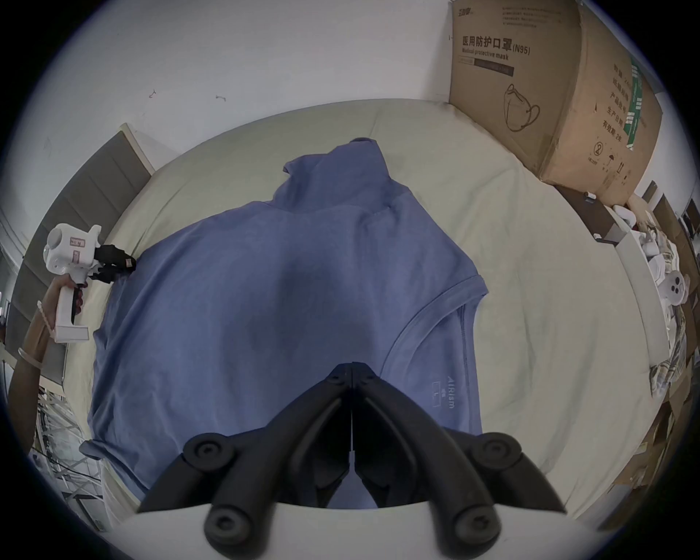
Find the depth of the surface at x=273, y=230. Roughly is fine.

about 0.23 m

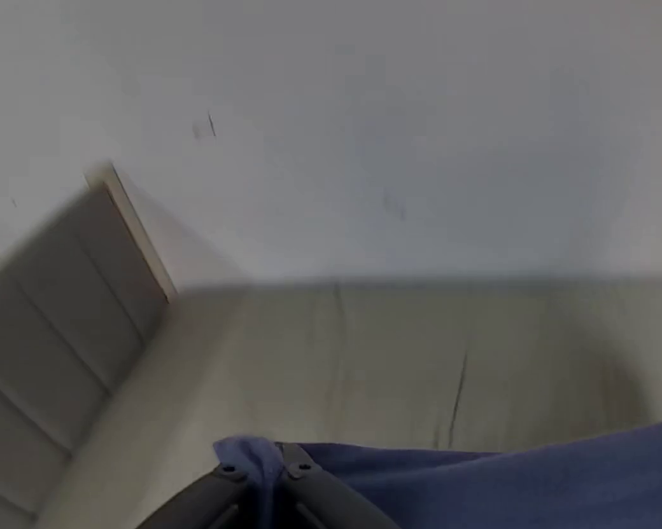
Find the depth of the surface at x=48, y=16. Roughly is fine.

about 0.48 m

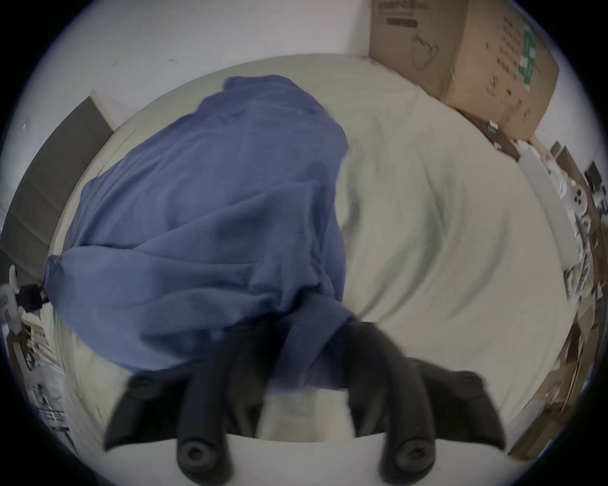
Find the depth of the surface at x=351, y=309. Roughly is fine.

about 0.10 m

